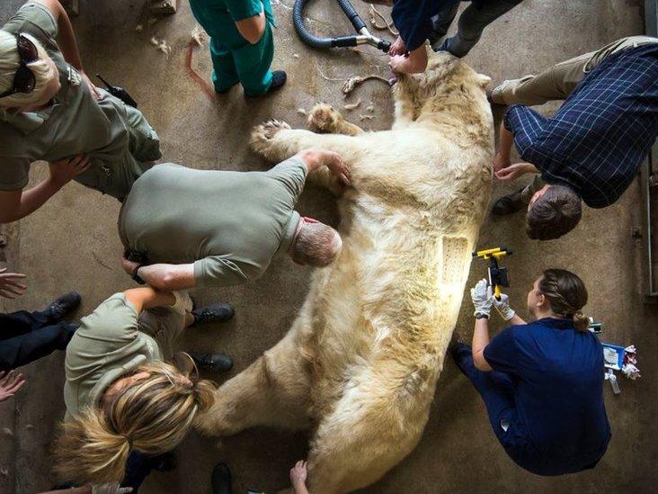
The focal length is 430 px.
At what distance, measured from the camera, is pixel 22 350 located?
274 centimetres

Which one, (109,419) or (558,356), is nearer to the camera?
(109,419)

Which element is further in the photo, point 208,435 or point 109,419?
point 208,435

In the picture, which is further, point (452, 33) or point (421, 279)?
point (452, 33)

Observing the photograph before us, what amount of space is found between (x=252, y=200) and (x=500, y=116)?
2.51 meters

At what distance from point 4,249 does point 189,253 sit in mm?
2097

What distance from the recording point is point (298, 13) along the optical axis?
11.5 feet

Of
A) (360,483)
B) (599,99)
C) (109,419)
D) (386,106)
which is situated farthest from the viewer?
(386,106)

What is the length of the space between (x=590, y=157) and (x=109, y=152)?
2.68 meters

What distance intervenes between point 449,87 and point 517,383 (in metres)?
2.13

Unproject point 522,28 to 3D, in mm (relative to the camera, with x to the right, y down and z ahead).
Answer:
(1706, -1924, 3788)

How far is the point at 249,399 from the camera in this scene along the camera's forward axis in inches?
124

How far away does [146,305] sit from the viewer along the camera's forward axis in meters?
2.31

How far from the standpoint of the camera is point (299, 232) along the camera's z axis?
7.60 feet

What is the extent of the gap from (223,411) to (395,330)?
1.46 m

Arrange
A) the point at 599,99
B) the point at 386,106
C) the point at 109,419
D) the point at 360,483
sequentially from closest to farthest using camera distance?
the point at 109,419 → the point at 599,99 → the point at 360,483 → the point at 386,106

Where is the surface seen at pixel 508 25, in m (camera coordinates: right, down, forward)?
(1.57, -1.94, 3.78)

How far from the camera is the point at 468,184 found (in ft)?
9.65

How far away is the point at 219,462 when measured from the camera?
3470 mm

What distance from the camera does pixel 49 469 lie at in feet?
11.0

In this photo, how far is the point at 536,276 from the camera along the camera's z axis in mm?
3711

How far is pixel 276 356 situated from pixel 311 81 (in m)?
2.26

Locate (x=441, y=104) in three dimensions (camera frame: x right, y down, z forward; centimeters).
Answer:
(83, -104, 316)
